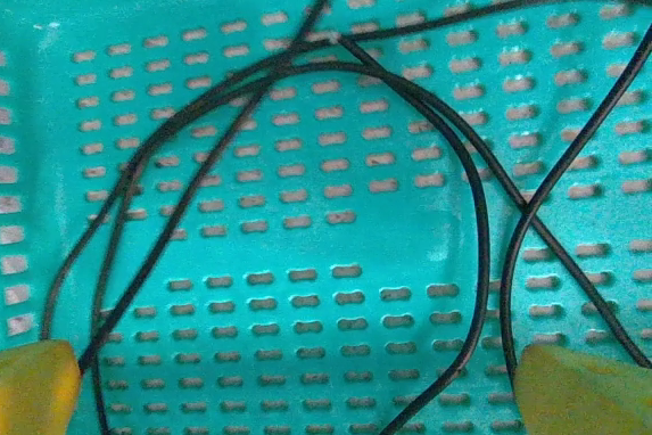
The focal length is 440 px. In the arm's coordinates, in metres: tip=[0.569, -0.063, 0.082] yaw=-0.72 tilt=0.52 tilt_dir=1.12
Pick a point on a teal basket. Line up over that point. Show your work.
Teal basket: at (308, 295)
Spot straight below the gripper: (321, 310)
Offset right in the picture ≈ -0.004 m
Offset up in the picture ≈ 0.005 m
Picture right, in the arm's axes = (cos(yaw), sin(yaw)) = (cos(-0.72), sin(-0.72)) = (0.752, -0.659)
Picture up, in the arm's axes = (-sin(yaw), cos(yaw)) = (0.659, 0.752)
Move = offset right × picture right + offset up × picture up = -0.004 × (0.752, -0.659) + 0.005 × (0.659, 0.752) = (0.000, 0.006) m
Goal = tip + move = (0.569, -0.063) + (0.000, 0.006) = (0.569, -0.057) m
Length of the move = √(0.000² + 0.006²) = 0.006 m
Already lined up (within 0.02 m)? 0.006 < 0.02, so yes
